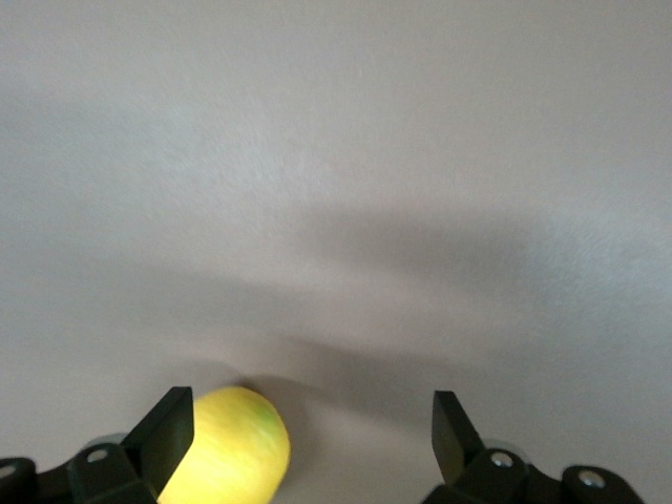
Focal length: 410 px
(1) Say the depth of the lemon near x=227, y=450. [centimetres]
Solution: Looks like 17.6 centimetres.
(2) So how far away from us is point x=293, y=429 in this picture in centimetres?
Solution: Its depth is about 22.4 centimetres.
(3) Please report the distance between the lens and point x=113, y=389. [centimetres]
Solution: About 22.2 centimetres from the camera.
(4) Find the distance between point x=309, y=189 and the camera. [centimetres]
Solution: Estimated at 20.3 centimetres.
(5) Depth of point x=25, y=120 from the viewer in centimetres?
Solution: 20.4 centimetres or so.
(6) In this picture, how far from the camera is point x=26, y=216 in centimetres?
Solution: Somewhere near 21.1 centimetres.
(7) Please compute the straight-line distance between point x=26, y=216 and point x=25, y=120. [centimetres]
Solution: Straight line: 4.9 centimetres.
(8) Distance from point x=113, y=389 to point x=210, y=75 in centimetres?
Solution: About 17.4 centimetres apart.
